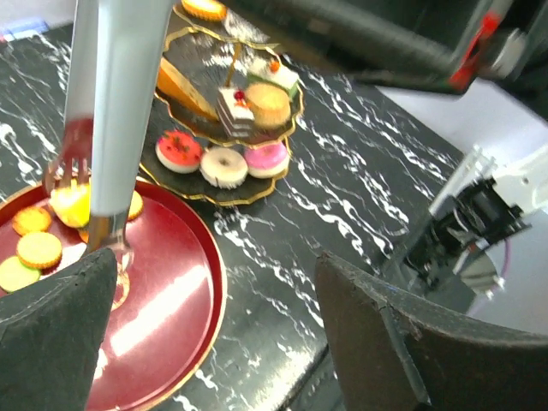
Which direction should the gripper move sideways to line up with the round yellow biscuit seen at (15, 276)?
left

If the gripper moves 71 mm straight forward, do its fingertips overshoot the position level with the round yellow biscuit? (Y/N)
N

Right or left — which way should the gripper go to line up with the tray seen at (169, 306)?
left

